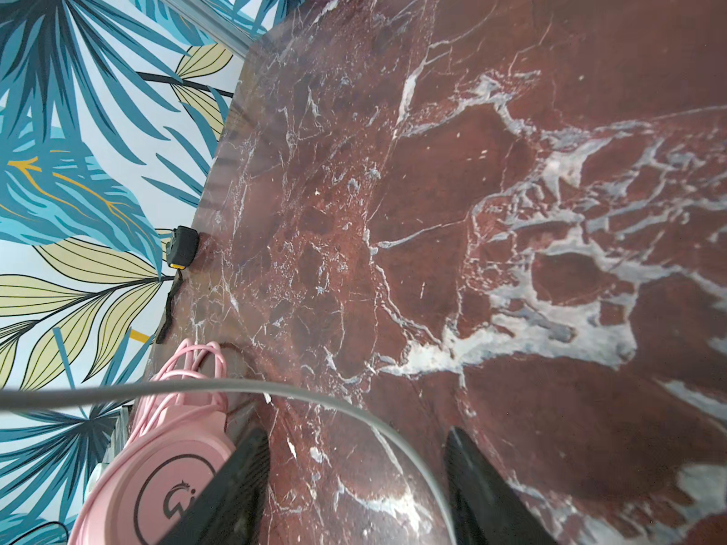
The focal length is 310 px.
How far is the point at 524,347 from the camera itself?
129 millimetres

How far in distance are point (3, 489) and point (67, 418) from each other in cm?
13.9

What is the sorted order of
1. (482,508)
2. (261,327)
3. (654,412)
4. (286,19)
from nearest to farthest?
(482,508), (654,412), (261,327), (286,19)

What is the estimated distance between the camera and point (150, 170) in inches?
21.94

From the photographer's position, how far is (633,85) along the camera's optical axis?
0.121m

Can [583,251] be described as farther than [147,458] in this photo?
No

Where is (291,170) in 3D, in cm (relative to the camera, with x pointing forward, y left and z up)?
(31.5, 7.6, 9.9)

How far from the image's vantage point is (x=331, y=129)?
27.7 cm

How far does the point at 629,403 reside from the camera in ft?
0.341

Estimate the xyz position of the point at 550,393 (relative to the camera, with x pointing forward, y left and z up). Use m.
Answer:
(0.119, -0.070, -0.043)

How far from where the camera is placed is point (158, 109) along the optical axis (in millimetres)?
543

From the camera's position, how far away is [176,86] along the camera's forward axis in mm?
551

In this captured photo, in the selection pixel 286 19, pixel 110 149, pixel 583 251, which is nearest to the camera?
pixel 583 251

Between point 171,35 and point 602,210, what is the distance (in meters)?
0.706

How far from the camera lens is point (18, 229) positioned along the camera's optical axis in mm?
466

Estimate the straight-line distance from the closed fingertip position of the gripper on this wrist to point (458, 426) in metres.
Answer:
0.068

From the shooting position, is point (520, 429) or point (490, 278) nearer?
point (520, 429)

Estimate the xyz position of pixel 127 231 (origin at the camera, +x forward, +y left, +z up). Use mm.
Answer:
(558, 442, 72)

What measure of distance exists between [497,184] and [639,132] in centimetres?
5.2

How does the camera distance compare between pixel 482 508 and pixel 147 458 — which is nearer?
pixel 482 508

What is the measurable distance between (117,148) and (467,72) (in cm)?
60.5

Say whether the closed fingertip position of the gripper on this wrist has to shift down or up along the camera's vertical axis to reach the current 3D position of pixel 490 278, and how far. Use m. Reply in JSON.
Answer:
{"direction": "up", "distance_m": 0.046}

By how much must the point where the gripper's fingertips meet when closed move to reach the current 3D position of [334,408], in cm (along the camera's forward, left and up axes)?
(9.3, 1.4, -2.9)

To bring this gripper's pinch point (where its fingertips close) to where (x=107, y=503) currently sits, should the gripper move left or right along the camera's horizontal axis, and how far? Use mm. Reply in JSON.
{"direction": "left", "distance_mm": 153}

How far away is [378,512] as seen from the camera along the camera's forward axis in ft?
0.523

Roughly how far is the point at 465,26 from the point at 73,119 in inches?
24.10

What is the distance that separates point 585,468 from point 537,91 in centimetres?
14.8
